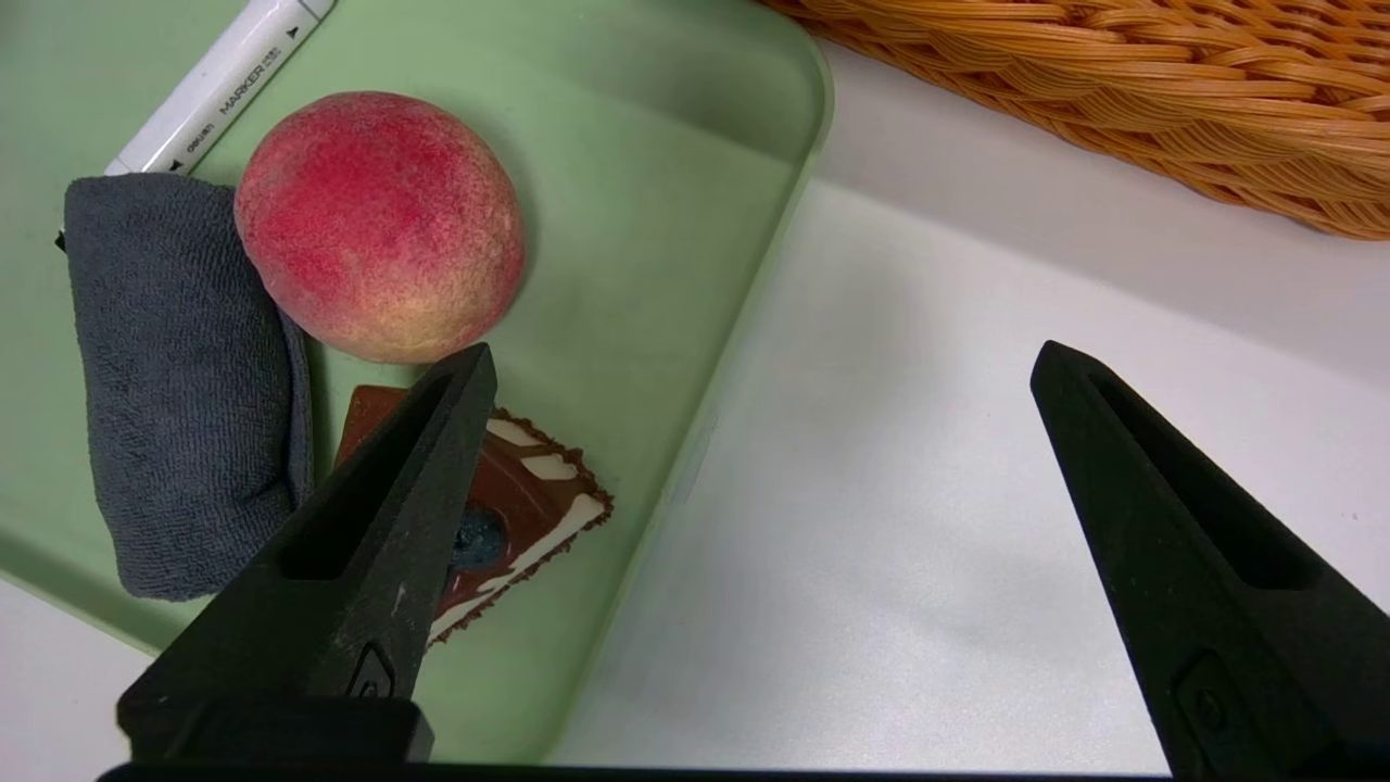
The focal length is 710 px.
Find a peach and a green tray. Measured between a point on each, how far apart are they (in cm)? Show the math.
Peach: pixel (378, 213), depth ≈ 17.0 cm
Green tray: pixel (644, 104), depth ≈ 23.8 cm
Offset across the image ≈ 8.0 cm
Depth offset = 23.8 − 17.0 = 6.8 cm
Total distance = √(offset across the image² + depth offset²) = √(8.0² + 6.8²) = 10.5 cm
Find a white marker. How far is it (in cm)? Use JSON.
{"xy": [176, 126], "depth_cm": 23.5}
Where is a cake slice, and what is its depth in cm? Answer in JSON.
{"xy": [538, 501], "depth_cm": 18.3}
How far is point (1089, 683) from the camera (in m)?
0.212
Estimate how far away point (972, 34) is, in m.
0.151
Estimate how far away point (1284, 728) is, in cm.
6.0
